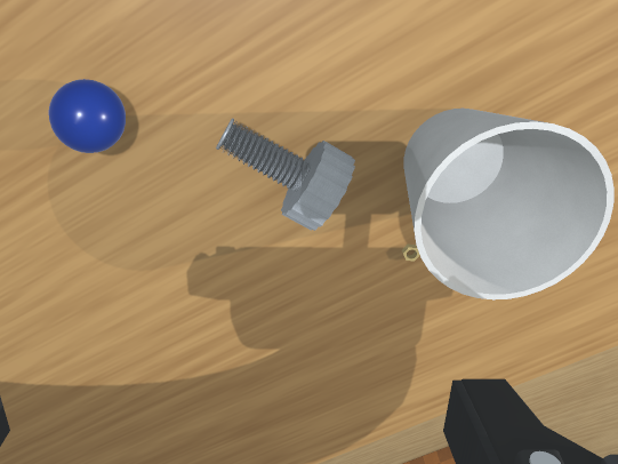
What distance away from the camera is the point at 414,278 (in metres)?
0.347

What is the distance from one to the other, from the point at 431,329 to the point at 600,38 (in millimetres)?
206

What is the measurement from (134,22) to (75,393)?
27.8cm

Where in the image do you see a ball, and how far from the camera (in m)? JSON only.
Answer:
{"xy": [87, 116], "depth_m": 0.252}

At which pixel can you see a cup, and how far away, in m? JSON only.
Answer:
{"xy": [504, 201], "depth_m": 0.299}

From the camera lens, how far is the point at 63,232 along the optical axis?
1.056 feet

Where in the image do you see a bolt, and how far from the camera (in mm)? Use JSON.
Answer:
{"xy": [304, 178], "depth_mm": 277}

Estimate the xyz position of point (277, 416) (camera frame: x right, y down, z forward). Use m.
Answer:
(-0.026, 0.145, 0.397)

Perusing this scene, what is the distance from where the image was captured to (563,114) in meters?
0.302

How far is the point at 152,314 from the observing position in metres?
0.352

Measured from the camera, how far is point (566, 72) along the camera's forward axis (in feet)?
0.956

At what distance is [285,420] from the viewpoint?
39.9 centimetres

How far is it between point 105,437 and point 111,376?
0.065 m

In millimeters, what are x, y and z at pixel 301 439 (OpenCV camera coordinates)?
(-7, 166, 409)

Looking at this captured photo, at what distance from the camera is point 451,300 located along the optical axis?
355 millimetres

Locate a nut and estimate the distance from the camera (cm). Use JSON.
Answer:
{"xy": [410, 256], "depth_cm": 33.7}

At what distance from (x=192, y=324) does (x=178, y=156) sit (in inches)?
4.89

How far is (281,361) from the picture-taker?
374mm
